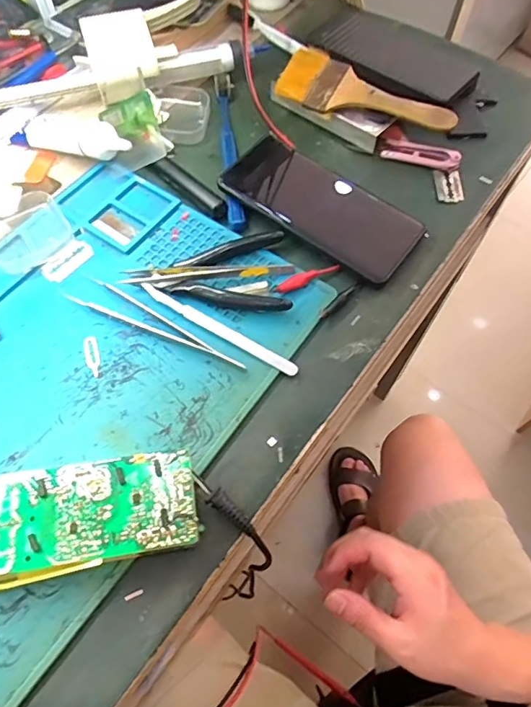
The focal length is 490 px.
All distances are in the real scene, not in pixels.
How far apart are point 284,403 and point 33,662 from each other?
20.7cm

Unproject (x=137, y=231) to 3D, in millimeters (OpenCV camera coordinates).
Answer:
(-106, -100, 408)

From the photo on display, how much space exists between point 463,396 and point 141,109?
97.2cm

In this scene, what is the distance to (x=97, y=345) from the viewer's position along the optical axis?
1.180 ft

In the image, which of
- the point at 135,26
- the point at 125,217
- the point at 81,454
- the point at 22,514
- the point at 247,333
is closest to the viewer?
the point at 22,514

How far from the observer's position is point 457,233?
41.7cm

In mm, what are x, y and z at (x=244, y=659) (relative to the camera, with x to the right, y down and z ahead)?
(-21, 310, 494)

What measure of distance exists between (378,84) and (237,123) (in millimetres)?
138

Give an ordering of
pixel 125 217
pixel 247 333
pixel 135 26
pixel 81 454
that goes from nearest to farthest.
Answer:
1. pixel 81 454
2. pixel 247 333
3. pixel 125 217
4. pixel 135 26

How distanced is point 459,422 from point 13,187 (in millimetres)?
1027

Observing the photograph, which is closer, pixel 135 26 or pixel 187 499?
pixel 187 499

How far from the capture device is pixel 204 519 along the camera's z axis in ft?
0.991

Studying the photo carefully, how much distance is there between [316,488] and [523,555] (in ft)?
1.798

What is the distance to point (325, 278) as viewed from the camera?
15.36 inches

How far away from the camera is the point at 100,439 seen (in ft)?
1.076

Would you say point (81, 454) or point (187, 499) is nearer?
point (187, 499)

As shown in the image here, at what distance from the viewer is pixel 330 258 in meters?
0.393

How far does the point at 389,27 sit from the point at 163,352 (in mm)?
455

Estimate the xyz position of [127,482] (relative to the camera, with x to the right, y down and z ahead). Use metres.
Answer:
(-0.081, 0.076, 0.290)

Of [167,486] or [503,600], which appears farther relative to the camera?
[503,600]

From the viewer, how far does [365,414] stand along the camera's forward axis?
1164mm

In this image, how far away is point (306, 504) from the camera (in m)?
1.022

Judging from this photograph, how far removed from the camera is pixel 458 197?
1.405 feet
